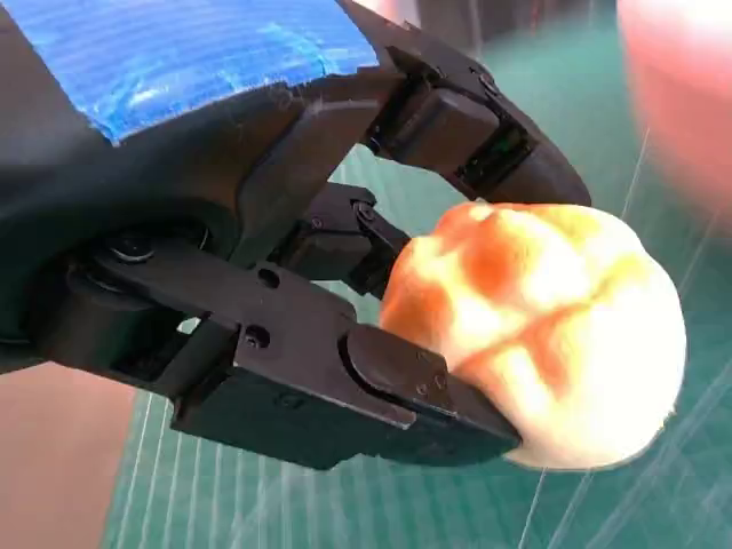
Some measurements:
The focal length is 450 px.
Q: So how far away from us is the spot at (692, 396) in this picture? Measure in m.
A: About 0.150m.
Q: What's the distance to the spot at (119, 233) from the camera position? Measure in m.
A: About 0.060m.
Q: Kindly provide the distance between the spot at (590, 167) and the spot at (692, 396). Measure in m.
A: About 0.133m.
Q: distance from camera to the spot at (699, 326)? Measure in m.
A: About 0.164m.
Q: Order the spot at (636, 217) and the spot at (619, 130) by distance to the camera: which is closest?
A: The spot at (636, 217).
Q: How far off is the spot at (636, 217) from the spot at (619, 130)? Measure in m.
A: About 0.072m.
